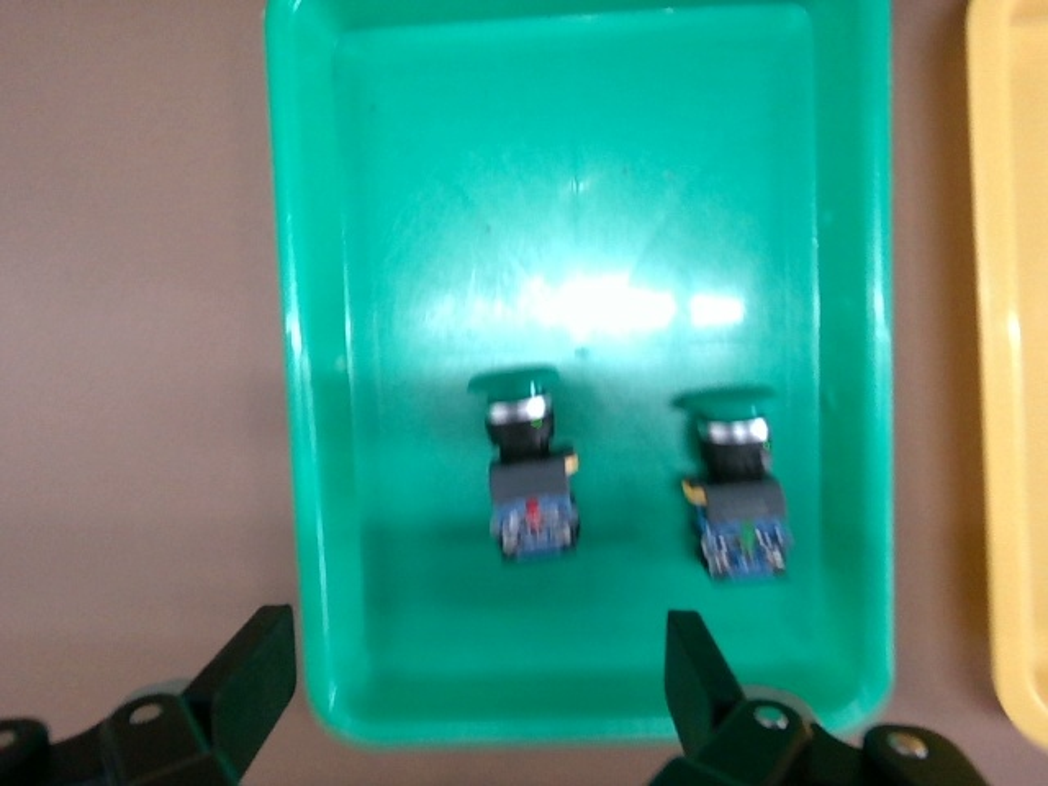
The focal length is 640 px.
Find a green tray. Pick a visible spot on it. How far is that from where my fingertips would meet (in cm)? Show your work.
Where the fingertips would meet: at (486, 626), depth ≈ 16.4 cm
Green tray: at (590, 197), depth ≈ 28.2 cm
Ahead = object depth - fingertip depth = 28.2 - 16.4 = 11.8 cm
Right of the fingertips ≈ 3.8 cm
Down from the fingertips ≈ -14.8 cm
Straight-line distance = √(ahead² + right² + down²) = √(11.8² + 3.8² + (-14.8)²) = 19.3 cm
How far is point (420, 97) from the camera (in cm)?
28.2
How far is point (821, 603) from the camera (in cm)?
28.8
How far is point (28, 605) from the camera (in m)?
0.30
